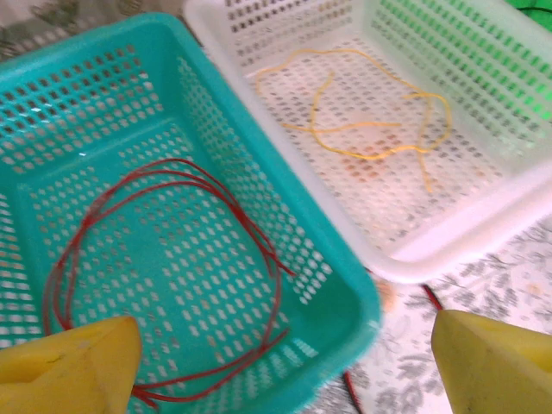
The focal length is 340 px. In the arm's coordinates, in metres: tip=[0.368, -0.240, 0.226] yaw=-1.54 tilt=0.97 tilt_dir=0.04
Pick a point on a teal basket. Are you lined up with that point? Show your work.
Teal basket: at (114, 99)
Spot straight below the gripper: (287, 366)
Offset right in the image ≈ -0.179 m
Offset up in the image ≈ 0.259 m
Image right, in the arm's axes = (cos(yaw), sin(yaw)) = (cos(-1.54), sin(-1.54)) = (0.031, -1.000)
Image up, in the arm's axes = (-sin(yaw), cos(yaw)) = (1.000, 0.031)
Move = offset right × image right + offset up × image up = -0.179 × (0.031, -1.000) + 0.259 × (1.000, 0.031) = (0.253, 0.187) m
Target = tip + move = (0.368, -0.240) + (0.253, 0.187) = (0.621, -0.053) m
Length of the move = √(0.253² + 0.187²) = 0.315 m
Lined up (within 0.02 m)? 0.315 ≥ 0.02, so no
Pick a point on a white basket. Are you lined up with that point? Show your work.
White basket: at (474, 52)
Spot straight below the gripper: (287, 366)
Offset right in the image ≈ 0.197 m
Offset up in the image ≈ 0.290 m
Image right, in the arm's axes = (cos(yaw), sin(yaw)) = (cos(-1.54), sin(-1.54)) = (0.031, -1.000)
Image up, in the arm's axes = (-sin(yaw), cos(yaw)) = (1.000, 0.031)
Move = offset right × image right + offset up × image up = 0.197 × (0.031, -1.000) + 0.290 × (1.000, 0.031) = (0.296, -0.188) m
Target = tip + move = (0.368, -0.240) + (0.296, -0.188) = (0.664, -0.428) m
Length of the move = √(0.296² + (-0.188)²) = 0.351 m
Lined up (within 0.02 m)? 0.351 ≥ 0.02, so no
